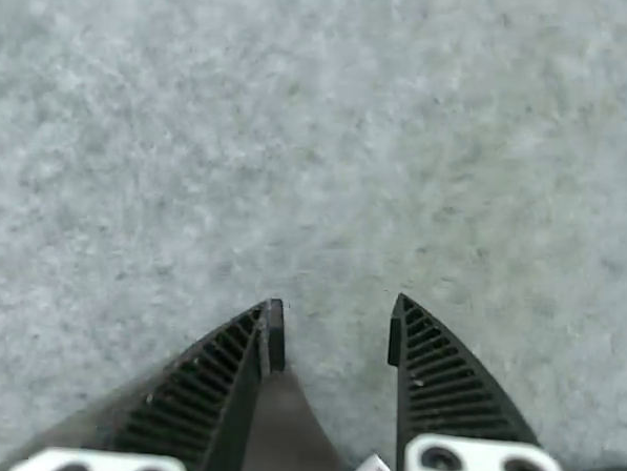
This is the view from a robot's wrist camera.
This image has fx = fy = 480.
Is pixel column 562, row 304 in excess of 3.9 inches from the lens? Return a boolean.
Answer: True
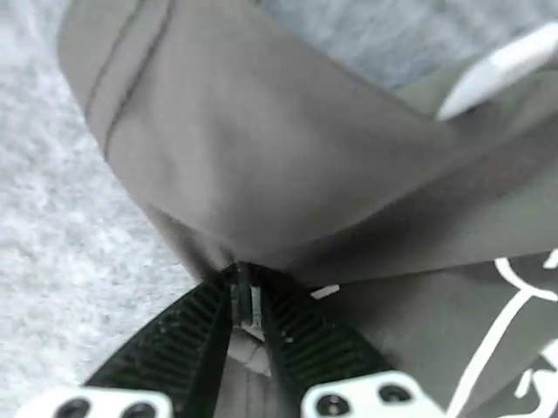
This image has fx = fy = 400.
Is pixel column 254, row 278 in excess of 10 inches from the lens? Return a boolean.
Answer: False
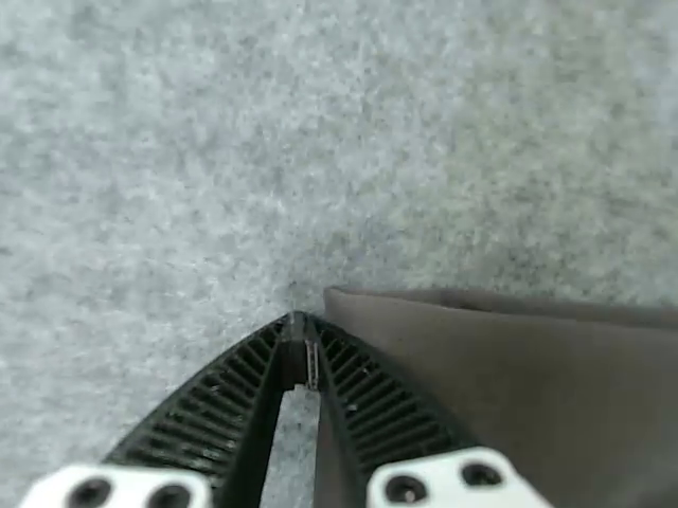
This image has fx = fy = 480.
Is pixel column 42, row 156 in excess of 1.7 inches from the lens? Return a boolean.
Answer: True
